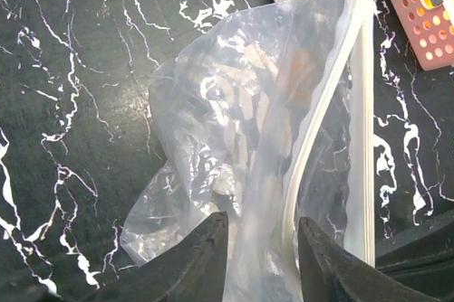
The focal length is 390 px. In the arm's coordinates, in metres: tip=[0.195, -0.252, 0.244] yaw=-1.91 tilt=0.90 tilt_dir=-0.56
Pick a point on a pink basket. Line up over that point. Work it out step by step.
Pink basket: at (424, 21)
Where the gripper would land: (197, 195)
Gap right in the picture ≈ 0.214 m
Gap up in the picture ≈ 0.172 m
Picture right, in the arm's axes = (cos(yaw), sin(yaw)) = (cos(-1.91), sin(-1.91)) = (-0.333, -0.943)
Picture up, in the arm's axes = (-sin(yaw), cos(yaw)) = (0.943, -0.333)
Move = gap right · picture right + gap up · picture up = 0.214 · (-0.333, -0.943) + 0.172 · (0.943, -0.333) = (0.091, -0.259) m
Goal = tip + move = (0.195, -0.252) + (0.091, -0.259) = (0.286, -0.511) m
Length of the move = √(0.091² + (-0.259)²) = 0.275 m
Lined up before moving (within 0.02 m)? 0.275 ≥ 0.02, so no
